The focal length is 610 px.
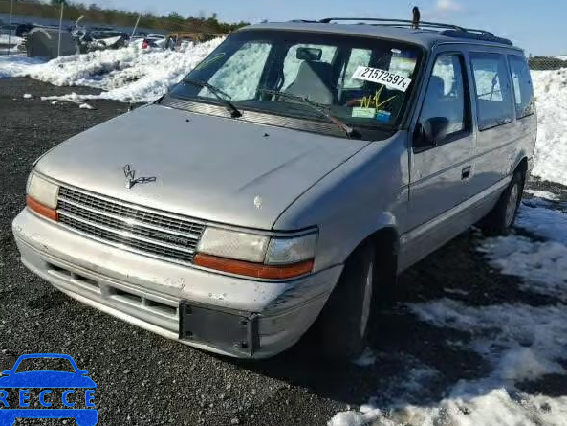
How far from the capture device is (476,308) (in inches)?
176

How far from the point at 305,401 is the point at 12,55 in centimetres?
2396

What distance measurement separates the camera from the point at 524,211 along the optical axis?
734cm

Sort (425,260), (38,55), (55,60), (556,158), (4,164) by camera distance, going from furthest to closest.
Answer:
(38,55)
(55,60)
(556,158)
(4,164)
(425,260)

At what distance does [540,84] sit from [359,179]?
12123mm

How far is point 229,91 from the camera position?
13.7 feet

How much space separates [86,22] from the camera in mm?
43375

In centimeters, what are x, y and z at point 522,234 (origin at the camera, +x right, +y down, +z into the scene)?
(252, 22, 640)

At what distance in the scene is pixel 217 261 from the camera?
2780 mm

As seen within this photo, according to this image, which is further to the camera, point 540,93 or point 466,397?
point 540,93

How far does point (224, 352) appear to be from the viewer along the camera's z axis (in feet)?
9.34

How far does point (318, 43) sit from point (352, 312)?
2003 mm

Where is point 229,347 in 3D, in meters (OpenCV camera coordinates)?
(-0.25, 0.62, 2.80)

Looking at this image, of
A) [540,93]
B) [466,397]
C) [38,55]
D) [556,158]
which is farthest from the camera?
[38,55]

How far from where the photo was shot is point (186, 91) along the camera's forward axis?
4324 millimetres

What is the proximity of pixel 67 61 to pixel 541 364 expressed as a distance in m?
19.0

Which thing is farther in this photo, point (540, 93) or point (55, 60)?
point (55, 60)

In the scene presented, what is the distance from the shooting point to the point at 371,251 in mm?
3344

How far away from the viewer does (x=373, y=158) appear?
131 inches

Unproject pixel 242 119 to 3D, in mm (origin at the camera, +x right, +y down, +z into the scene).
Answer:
(-262, -597, 3864)

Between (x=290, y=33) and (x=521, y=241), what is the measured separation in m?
3.31

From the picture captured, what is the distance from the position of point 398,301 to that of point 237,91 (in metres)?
1.91

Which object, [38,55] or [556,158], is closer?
[556,158]
